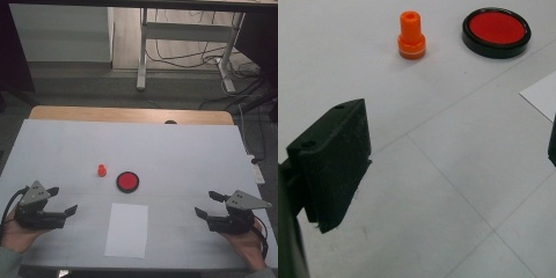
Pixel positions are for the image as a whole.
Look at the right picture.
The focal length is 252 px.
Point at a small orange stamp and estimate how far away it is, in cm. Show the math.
Pixel: (411, 36)
Opposite edges: (400, 35), (423, 35)
Apparent size = 423 - 400 = 23 px
Actual size ≈ 2.1 cm
Distance from the camera = focal length · actual size / apparent size = 252 · 2.1 / 23 = 23.0 cm
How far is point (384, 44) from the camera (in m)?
0.245
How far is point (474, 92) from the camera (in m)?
0.216
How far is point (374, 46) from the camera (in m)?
0.242
